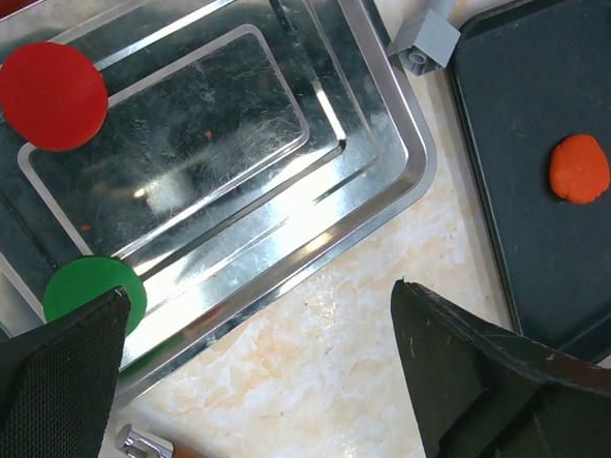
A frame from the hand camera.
Input: Would a person facing the camera need to reach to their right to get the black tray near <561, 71>?
Output: no
Input: Which side border of the image, right or left, has more space between it and the black tray near <561, 71>?
Output: left
